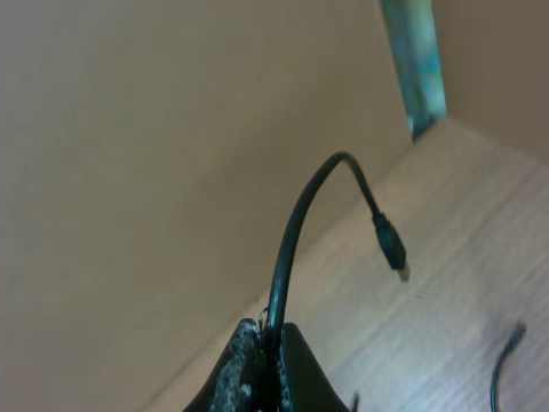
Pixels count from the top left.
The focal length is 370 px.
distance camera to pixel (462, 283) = 0.483 m
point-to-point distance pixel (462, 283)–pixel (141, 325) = 0.433 m
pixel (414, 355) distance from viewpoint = 0.467 m
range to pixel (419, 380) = 0.452 m
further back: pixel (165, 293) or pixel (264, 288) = pixel (264, 288)
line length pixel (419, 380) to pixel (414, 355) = 0.029 m
